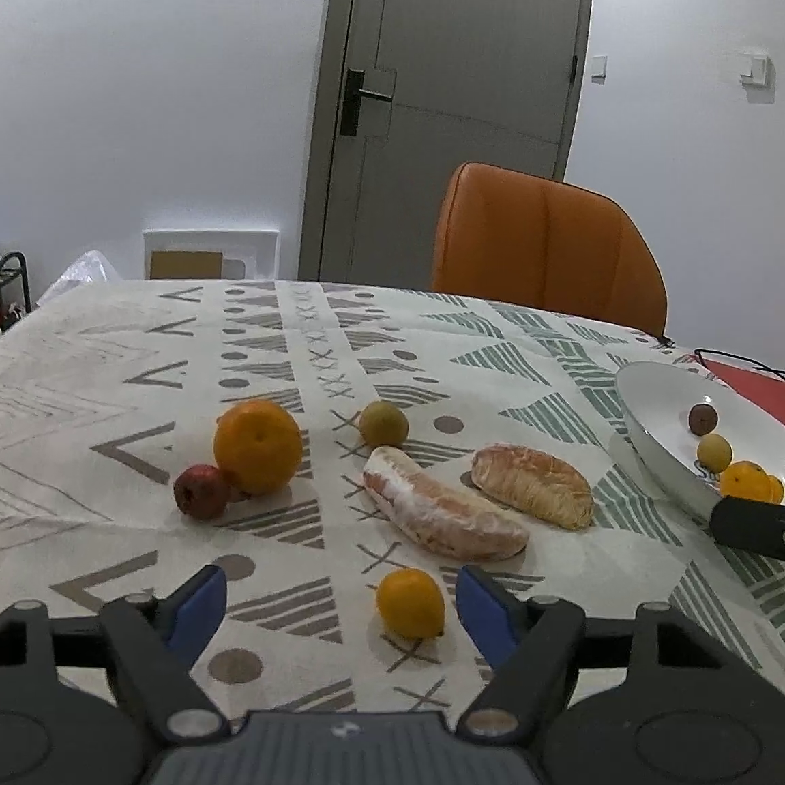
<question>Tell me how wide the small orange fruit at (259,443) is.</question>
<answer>about 40 mm</answer>
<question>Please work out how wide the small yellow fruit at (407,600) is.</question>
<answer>about 25 mm</answer>
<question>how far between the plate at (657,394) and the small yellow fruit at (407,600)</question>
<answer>about 294 mm</answer>
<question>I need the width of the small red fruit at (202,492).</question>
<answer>about 24 mm</answer>
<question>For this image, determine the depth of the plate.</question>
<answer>about 341 mm</answer>
